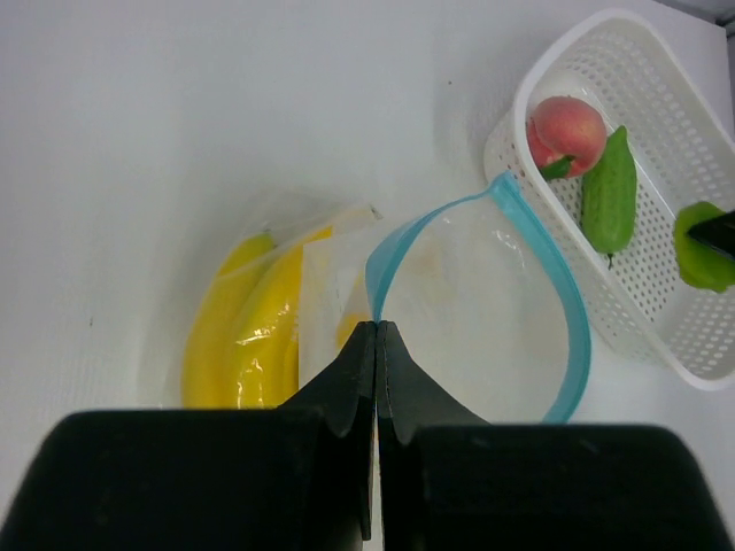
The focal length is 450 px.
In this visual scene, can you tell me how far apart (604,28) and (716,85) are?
1.020ft

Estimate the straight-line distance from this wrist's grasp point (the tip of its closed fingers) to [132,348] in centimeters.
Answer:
24.3

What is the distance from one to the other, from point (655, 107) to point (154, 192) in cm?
50.4

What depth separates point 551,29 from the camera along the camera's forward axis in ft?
1.653

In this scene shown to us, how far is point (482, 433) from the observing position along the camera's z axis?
3.3cm

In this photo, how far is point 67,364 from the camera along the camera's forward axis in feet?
0.989

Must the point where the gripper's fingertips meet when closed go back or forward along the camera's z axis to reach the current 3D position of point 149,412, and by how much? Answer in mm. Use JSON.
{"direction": "back", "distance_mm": 114}

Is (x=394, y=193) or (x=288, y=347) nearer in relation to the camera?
(x=288, y=347)

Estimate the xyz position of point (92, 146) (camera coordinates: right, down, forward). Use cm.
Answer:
(-20.4, -9.4, 32.2)

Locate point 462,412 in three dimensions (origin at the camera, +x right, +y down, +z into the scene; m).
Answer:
(0.016, 0.024, 0.080)

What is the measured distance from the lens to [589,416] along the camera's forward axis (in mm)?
461

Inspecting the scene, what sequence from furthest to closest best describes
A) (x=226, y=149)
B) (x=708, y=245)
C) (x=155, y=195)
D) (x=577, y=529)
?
1. (x=708, y=245)
2. (x=226, y=149)
3. (x=155, y=195)
4. (x=577, y=529)

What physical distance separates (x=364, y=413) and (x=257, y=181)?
314 mm

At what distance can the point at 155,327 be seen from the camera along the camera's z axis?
1.062ft

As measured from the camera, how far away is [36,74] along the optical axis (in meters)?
0.315

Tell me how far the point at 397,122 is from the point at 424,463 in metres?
0.415

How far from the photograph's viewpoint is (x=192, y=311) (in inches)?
13.14

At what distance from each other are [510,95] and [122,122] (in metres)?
0.367

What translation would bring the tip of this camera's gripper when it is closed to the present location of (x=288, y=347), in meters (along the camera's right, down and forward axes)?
(-0.040, 0.014, 0.059)

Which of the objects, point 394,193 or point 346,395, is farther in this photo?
point 394,193

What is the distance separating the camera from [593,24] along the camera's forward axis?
15.89 inches

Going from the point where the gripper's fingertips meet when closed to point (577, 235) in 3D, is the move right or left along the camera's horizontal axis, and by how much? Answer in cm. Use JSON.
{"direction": "right", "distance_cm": 16.7}

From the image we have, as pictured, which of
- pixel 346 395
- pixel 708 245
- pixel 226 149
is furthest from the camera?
pixel 708 245

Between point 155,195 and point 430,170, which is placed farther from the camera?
point 430,170

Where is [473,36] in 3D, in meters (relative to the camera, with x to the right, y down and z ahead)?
(0.104, -0.249, 0.462)

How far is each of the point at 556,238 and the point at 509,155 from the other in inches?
3.30

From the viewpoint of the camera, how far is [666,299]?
1.703 feet
